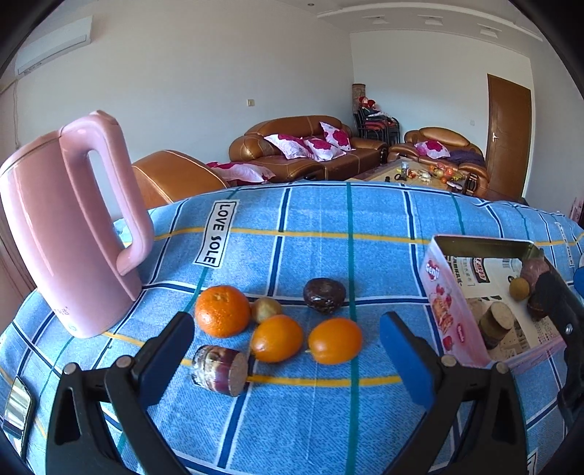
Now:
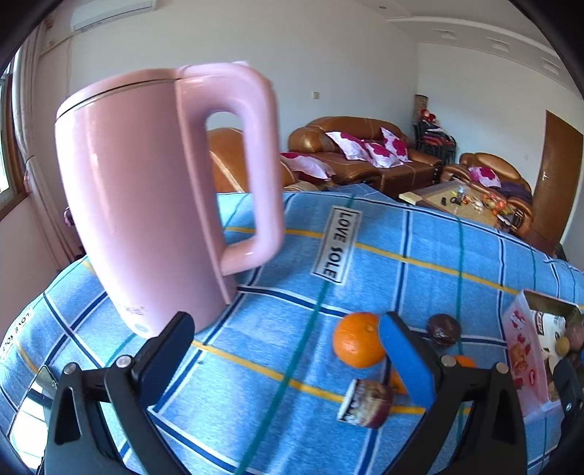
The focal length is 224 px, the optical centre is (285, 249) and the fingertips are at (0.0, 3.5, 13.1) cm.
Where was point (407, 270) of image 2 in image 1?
[283, 243]
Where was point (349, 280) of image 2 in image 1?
[225, 262]
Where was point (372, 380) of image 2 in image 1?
[235, 349]
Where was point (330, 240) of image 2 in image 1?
[210, 231]
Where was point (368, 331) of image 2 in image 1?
[216, 300]
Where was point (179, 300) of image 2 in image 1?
[92, 300]
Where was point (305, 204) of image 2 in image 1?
[193, 205]
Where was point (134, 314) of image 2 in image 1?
[64, 315]
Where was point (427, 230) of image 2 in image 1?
[307, 201]
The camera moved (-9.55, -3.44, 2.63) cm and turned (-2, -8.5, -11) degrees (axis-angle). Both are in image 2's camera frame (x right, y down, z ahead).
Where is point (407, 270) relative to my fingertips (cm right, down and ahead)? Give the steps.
In image 1: (283, 243)
Lens distortion: too large to triangulate
Estimated depth ≈ 21.5 cm
Right of the camera ≈ 13.1 cm
Down from the camera ≈ 2.3 cm
Offset = (right, down, depth) − fingertips = (13.1, 2.3, 21.5) − (0.0, 3.5, 13.1) = (13.1, -1.2, 8.4) cm
If I closed now, would that point be between the fingertips? no
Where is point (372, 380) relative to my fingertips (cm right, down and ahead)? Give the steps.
In image 1: (235, 349)
Lens distortion: too large to triangulate
Estimated depth ≈ 14.4 cm
Right of the camera ≈ 6.9 cm
Down from the camera ≈ 10.3 cm
Offset = (right, down, depth) − fingertips = (6.9, 10.3, 14.4) − (0.0, 3.5, 13.1) = (6.9, 6.8, 1.3) cm
If I closed now, would that point be between the fingertips? no
